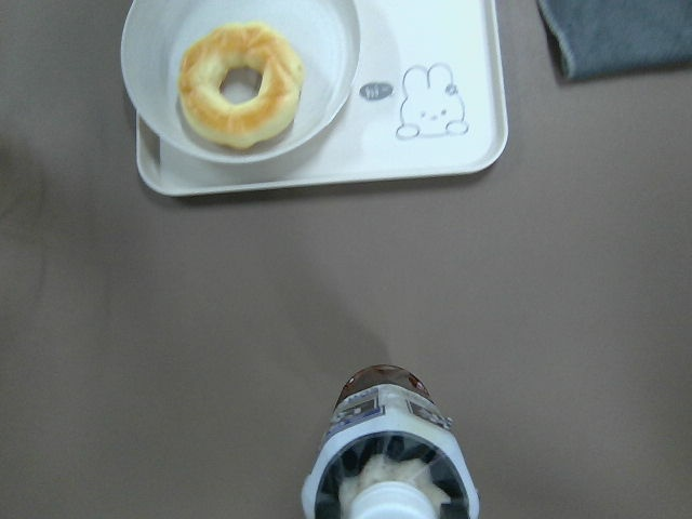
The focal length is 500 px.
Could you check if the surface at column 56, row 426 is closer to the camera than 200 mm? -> No.
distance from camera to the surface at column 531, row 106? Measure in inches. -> 16.0 in.
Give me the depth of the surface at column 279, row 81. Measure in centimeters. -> 39.8 cm.
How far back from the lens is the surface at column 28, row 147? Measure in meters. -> 0.426 m.
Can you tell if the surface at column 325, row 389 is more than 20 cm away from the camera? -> Yes.
